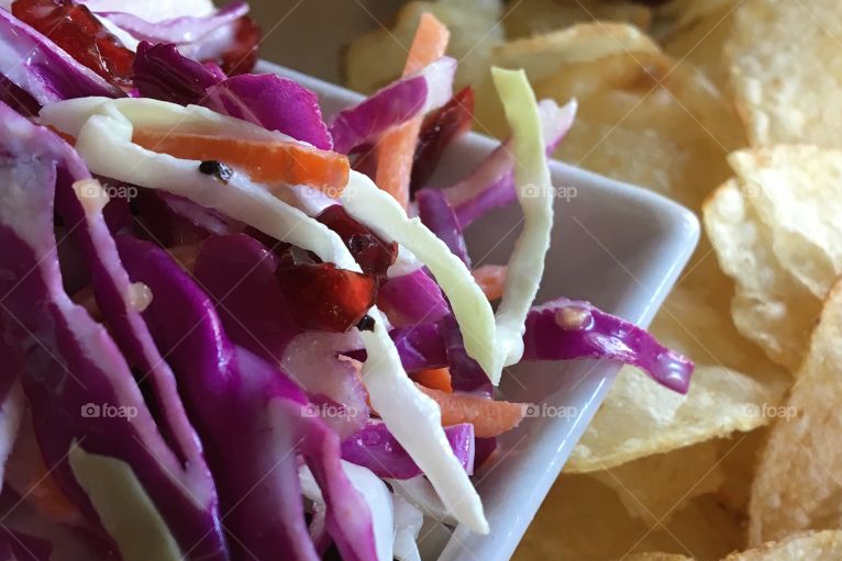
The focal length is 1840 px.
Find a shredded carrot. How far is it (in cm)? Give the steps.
Location: (254, 156)
Edge pixels: (132, 134), (346, 172)
Size in the image = sqrt((346 - 132)^2 + (172 - 134)^2) = 217 px
Real size ≈ 2.2 cm
Distance = focal length * real size / size in the image = 1840 * 2.2 / 217 = 18.7 cm
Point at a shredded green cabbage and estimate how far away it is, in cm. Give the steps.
Location: (531, 210)
Edge pixels: (513, 365), (525, 75)
Size in the image = sqrt((525 - 513)^2 + (365 - 75)^2) = 290 px
Real size ≈ 3.3 cm
Distance = focal length * real size / size in the image = 1840 * 3.3 / 290 = 20.9 cm
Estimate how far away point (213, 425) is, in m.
0.179
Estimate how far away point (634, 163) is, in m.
0.260
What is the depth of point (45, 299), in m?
0.176
